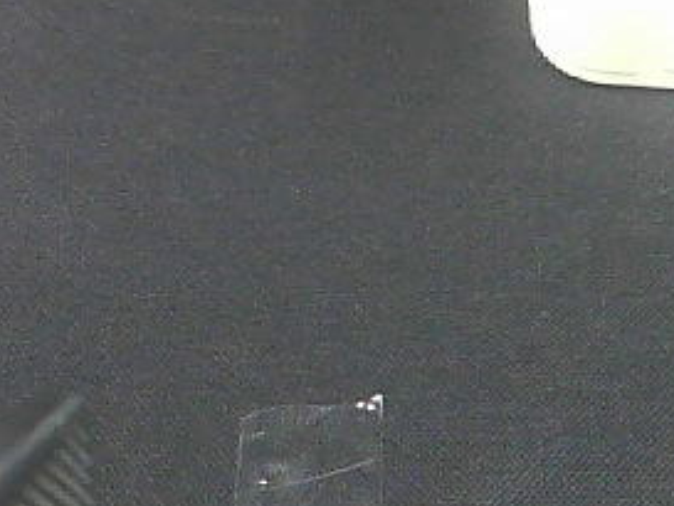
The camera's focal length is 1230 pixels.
<question>Depth check: which is nearer the camera, the spot at 156,504 or the spot at 630,87?</question>
<answer>The spot at 156,504.</answer>
<question>Estimate the camera's range to the spot at 403,67. [inches]</question>
<answer>19.3 inches.</answer>
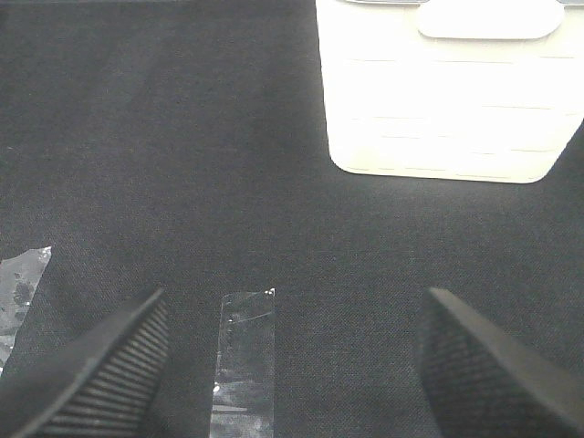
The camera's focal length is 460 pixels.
<question>Depth check: which is nearer the camera, the white bin located at 443,101 or the spot at 418,196?</question>
<answer>The white bin located at 443,101.</answer>
<question>Estimate the camera's range to the spot at 392,190. [inches]</question>
<answer>18.4 inches.</answer>
